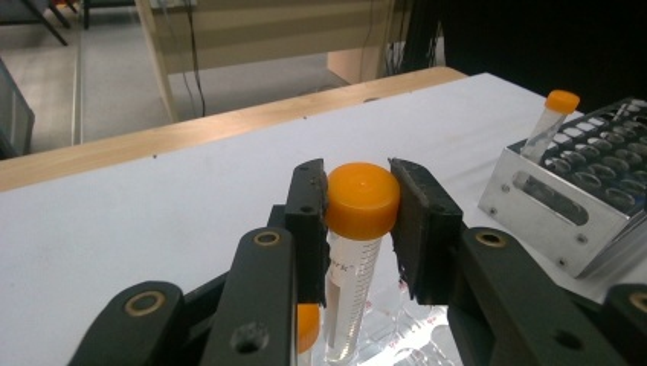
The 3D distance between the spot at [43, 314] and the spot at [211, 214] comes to 14.0 centimeters.
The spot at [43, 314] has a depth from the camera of 23.4 centimeters.
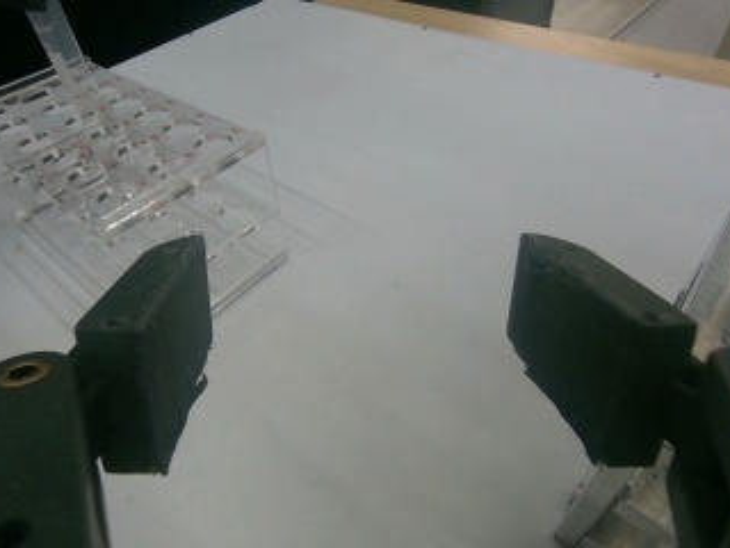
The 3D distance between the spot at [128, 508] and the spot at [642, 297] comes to 17.6 centimeters.
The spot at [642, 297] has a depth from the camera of 7.7 centimeters.
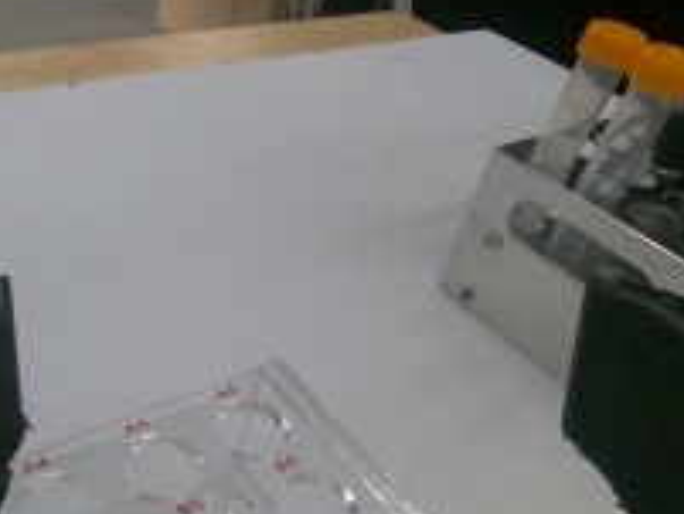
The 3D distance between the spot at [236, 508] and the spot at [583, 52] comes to 21.9 centimeters.
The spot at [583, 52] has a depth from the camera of 29.3 centimeters.
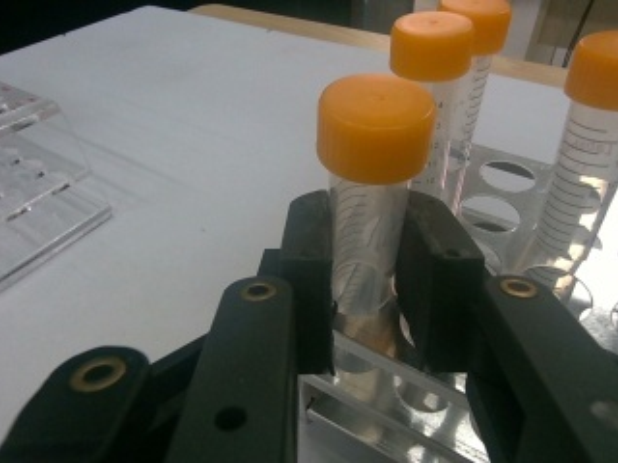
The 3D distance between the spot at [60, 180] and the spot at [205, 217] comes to 7.7 centimeters.
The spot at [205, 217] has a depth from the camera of 24.9 centimeters.
